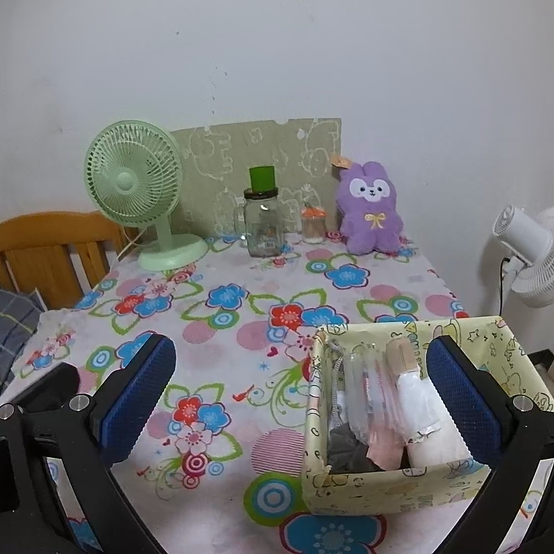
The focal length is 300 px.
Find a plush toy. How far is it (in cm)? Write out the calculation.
Pixel: (372, 225)
Edge pixels: (339, 209), (396, 202)
Span in the image = √((396 − 339)² + (209 − 202)²) = 57 px
Physical span ≈ 12.7 cm
Depth = focal length × physical span / span in the image = 300 × 12.7 / 57 = 66.8 cm
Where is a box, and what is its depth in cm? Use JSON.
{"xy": [487, 339], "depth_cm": 26.7}
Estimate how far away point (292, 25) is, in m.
0.567
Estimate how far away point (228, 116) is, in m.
0.658
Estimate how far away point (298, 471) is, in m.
0.226
